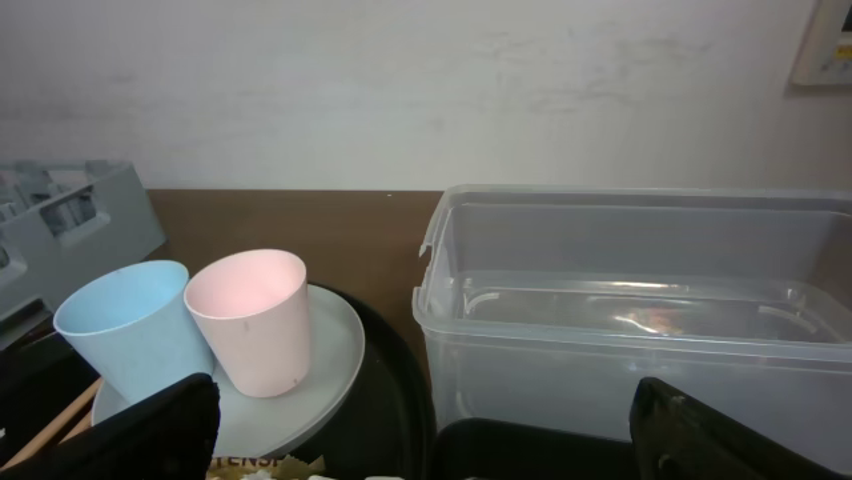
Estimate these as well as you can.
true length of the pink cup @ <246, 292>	9.6 cm
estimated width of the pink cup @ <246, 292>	6.1 cm
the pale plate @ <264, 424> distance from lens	28.7 cm
